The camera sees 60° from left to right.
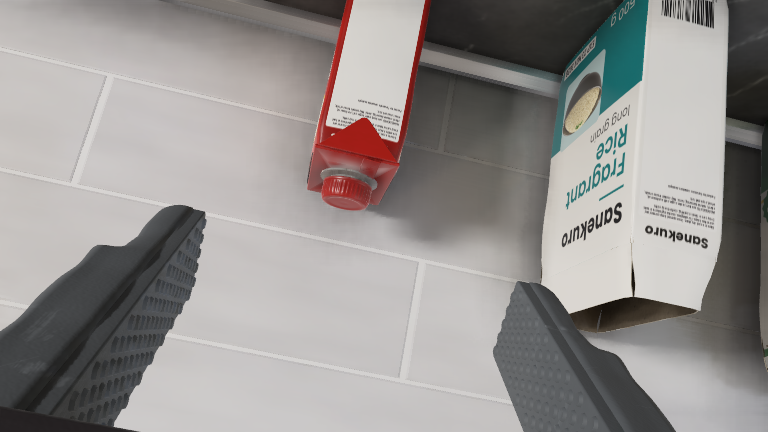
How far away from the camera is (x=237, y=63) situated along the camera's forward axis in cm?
43.8

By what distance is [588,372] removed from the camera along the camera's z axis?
0.138 metres

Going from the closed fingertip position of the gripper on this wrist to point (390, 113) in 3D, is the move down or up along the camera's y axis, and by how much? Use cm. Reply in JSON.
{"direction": "up", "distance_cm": 7.2}

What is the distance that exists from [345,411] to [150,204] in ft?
0.557

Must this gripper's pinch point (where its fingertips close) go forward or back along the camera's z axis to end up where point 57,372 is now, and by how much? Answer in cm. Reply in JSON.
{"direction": "back", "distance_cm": 8.9}

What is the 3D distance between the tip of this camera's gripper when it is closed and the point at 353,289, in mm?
228

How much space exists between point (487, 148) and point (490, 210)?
43 mm

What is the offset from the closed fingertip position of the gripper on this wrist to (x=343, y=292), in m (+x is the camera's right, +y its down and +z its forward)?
(-0.017, 0.027, 0.225)

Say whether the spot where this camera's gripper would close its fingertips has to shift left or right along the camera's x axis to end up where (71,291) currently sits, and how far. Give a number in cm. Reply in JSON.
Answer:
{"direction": "left", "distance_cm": 4.7}

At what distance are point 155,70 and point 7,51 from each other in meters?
0.089

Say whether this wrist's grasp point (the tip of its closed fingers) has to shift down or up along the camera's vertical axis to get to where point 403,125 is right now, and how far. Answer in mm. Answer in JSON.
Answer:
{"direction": "up", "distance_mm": 66}

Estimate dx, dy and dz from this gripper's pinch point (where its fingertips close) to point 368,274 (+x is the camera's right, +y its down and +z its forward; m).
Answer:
(-0.002, 0.017, 0.230)

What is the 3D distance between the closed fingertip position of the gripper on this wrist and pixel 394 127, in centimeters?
17.3

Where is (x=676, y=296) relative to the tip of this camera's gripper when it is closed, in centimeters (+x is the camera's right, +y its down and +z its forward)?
(14.0, 1.7, 11.9)

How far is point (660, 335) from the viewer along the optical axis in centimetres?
43.5

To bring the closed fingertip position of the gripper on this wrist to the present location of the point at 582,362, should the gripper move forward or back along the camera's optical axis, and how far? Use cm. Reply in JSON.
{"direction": "back", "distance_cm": 4.3}

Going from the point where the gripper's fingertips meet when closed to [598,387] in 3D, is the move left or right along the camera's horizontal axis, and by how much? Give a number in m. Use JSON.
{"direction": "right", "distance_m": 0.050}

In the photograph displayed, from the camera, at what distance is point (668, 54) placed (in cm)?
33.5

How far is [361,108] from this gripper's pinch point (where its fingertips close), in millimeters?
176

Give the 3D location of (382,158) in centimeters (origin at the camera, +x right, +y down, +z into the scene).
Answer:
(-0.1, -2.9, 33.8)
